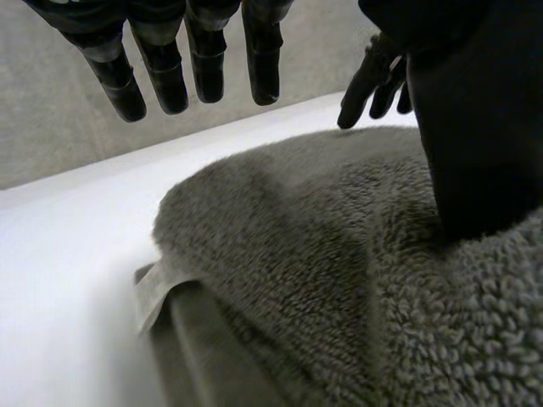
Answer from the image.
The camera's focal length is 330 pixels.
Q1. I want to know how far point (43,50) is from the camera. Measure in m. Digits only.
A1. 0.523

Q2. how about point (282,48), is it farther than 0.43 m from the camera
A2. Yep

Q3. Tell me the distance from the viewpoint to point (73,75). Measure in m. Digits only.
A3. 0.552

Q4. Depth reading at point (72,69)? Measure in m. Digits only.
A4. 0.549

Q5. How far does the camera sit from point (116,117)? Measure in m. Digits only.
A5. 0.603

